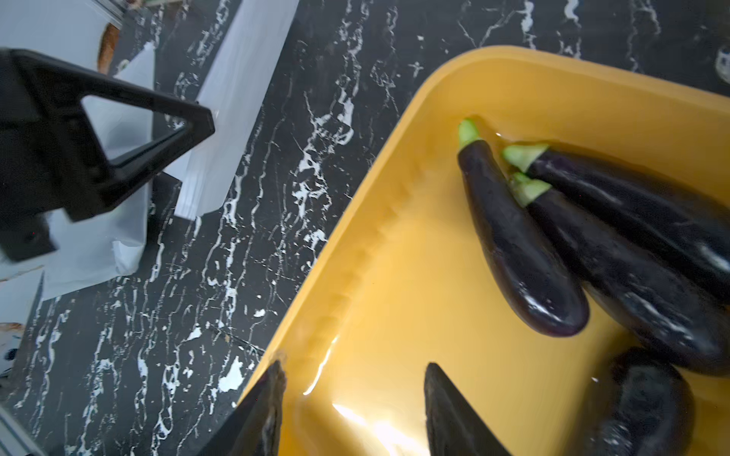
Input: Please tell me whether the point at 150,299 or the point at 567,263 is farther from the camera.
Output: The point at 150,299
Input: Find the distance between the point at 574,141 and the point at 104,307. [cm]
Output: 59.9 centimeters
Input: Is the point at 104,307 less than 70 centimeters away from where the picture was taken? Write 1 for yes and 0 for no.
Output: 1
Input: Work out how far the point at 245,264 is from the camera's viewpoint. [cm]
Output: 30.7 centimeters
